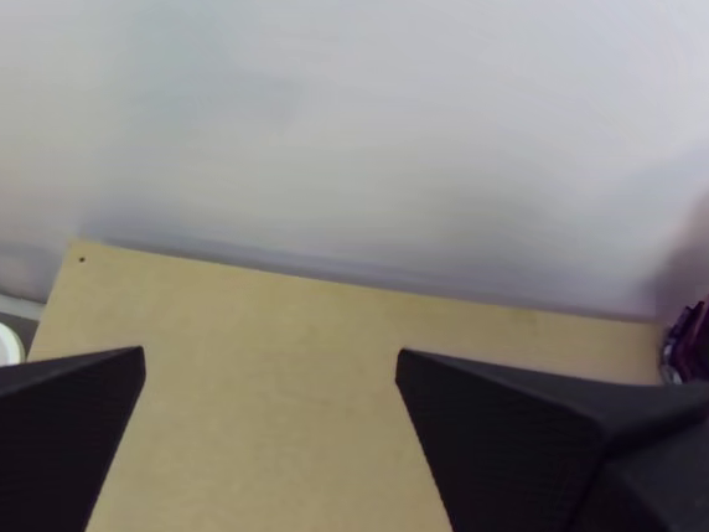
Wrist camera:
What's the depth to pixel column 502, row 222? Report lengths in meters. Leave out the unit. 0.511
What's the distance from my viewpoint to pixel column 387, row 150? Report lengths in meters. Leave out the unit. 0.420
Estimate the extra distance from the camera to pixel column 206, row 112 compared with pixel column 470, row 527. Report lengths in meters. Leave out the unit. 0.292
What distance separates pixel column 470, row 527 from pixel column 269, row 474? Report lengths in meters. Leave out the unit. 0.349
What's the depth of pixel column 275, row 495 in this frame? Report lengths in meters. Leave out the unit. 0.365
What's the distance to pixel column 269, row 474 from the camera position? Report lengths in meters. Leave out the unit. 0.375
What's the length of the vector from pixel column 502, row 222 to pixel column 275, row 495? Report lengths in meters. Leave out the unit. 0.400
